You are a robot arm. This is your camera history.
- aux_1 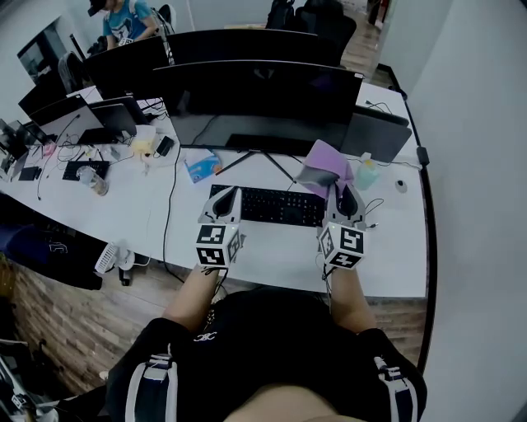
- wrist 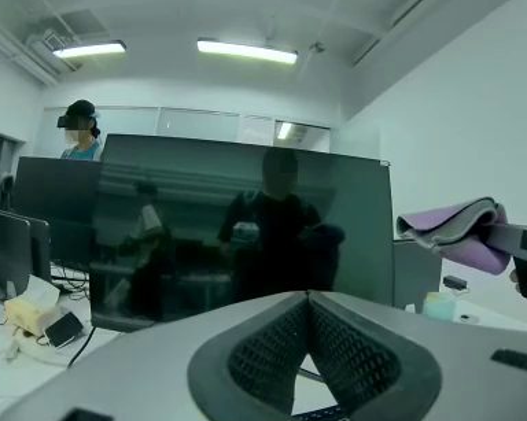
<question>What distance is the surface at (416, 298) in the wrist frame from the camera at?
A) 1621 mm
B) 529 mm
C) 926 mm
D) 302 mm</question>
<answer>B)</answer>
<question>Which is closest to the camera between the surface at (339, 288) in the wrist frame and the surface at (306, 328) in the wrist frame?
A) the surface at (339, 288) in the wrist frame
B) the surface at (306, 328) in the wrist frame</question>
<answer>B)</answer>
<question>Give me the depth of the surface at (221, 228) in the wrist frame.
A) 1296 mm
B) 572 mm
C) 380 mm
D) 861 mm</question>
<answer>C)</answer>
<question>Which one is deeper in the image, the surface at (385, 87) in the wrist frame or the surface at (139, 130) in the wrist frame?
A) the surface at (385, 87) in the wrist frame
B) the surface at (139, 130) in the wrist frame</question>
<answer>B)</answer>
